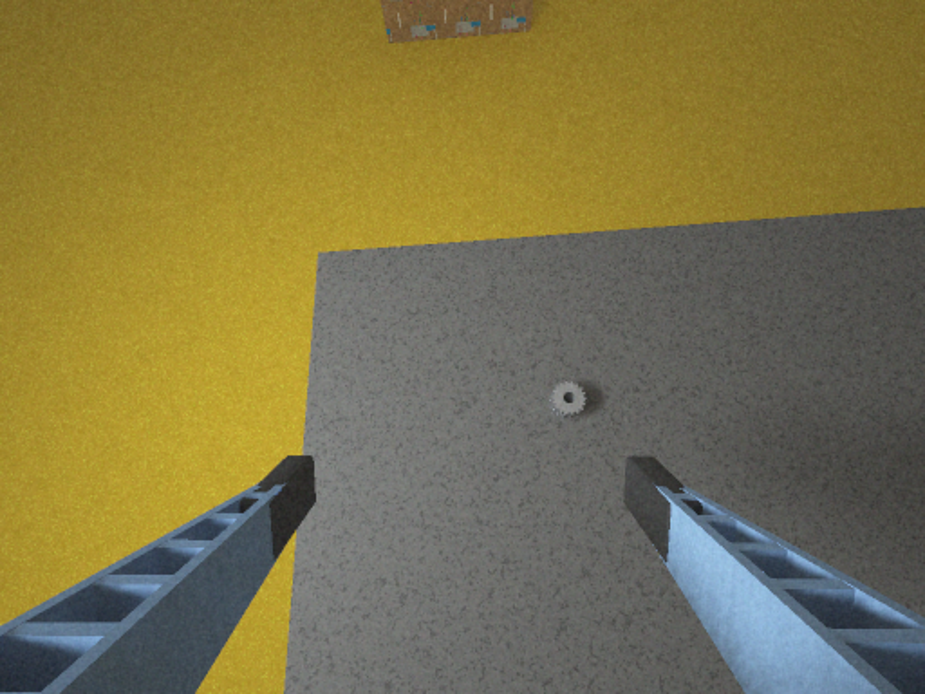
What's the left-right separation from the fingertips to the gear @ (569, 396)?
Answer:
right: 3.1 in
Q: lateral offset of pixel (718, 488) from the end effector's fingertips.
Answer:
right: 7.1 in
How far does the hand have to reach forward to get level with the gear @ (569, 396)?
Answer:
8.1 in
